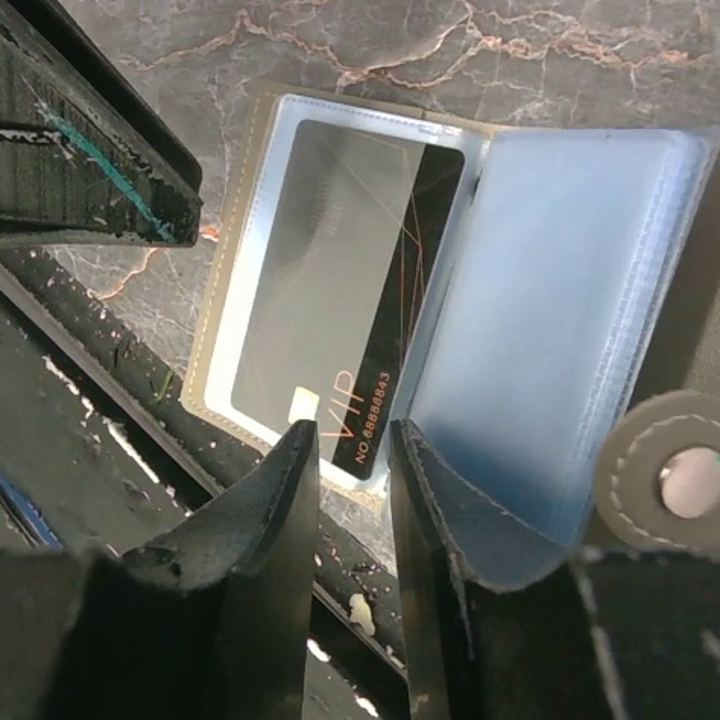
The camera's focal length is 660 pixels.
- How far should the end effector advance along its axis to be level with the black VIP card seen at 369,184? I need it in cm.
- 5.8 cm.
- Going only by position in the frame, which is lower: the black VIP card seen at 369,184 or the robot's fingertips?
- The robot's fingertips.
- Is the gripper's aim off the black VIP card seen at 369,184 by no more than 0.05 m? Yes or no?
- Yes.
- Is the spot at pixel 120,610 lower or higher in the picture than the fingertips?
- Lower.
